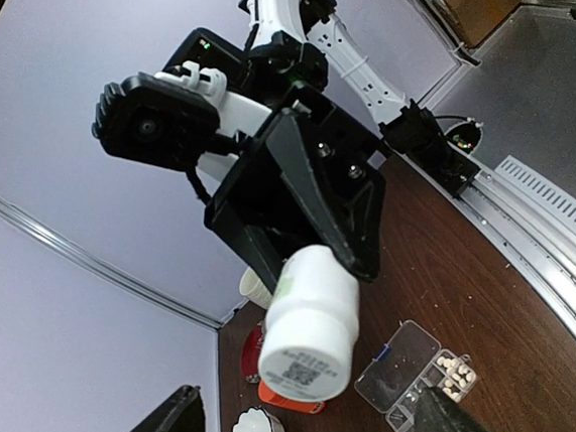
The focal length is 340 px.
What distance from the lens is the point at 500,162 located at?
1.567 feet

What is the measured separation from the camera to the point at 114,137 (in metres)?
0.130

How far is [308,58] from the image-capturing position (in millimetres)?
268

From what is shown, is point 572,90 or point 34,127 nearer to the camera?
point 572,90

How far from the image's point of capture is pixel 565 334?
276 millimetres

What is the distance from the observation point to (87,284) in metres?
0.798

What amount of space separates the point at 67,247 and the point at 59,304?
18.2cm

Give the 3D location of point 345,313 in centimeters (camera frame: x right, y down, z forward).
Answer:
(1.7, 2.9, 9.6)

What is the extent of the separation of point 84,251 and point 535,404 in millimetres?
1031

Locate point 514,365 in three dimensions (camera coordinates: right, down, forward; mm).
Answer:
(264, 173, 308)

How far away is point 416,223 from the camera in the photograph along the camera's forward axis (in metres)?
0.574

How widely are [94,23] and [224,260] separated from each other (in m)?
0.677

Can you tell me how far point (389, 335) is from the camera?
48.6 centimetres

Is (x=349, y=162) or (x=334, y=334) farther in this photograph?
(x=349, y=162)

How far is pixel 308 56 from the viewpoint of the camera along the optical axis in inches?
10.57

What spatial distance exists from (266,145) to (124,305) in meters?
0.859

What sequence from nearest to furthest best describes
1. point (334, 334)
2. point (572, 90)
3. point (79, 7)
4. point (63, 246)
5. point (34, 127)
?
point (334, 334) < point (572, 90) < point (79, 7) < point (34, 127) < point (63, 246)

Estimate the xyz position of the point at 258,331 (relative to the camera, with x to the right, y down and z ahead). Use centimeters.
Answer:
(-7.0, 27.0, 76.1)

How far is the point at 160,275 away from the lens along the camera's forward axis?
0.915m

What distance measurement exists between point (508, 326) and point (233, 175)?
37.5cm

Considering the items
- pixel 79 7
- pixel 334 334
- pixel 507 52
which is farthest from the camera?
pixel 507 52

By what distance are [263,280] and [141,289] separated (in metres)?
0.886
